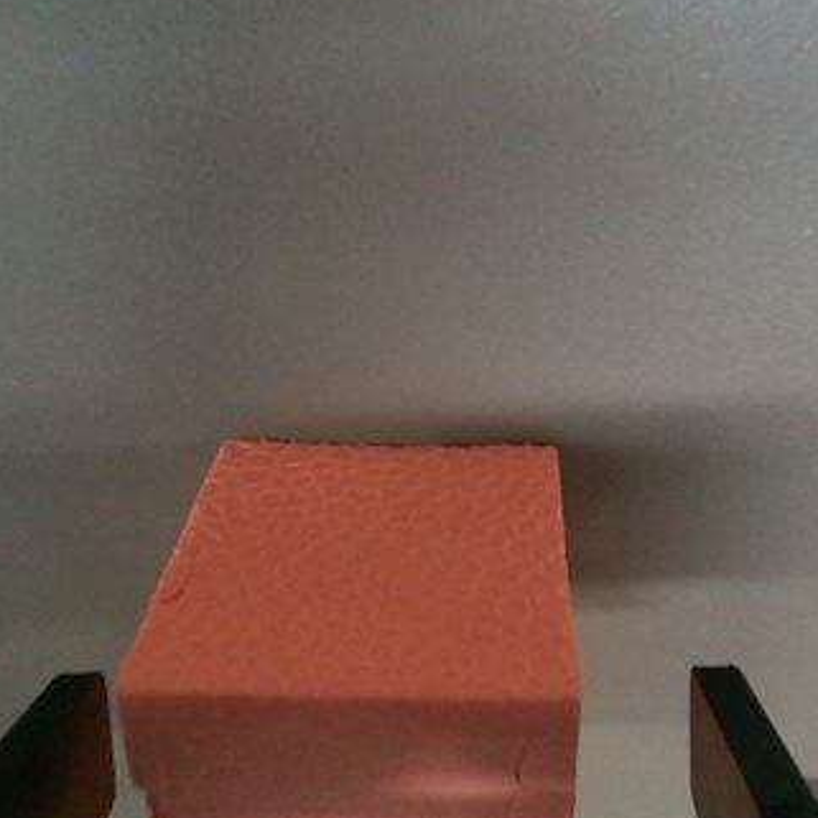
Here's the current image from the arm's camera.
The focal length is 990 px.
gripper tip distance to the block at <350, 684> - 0.044 metres
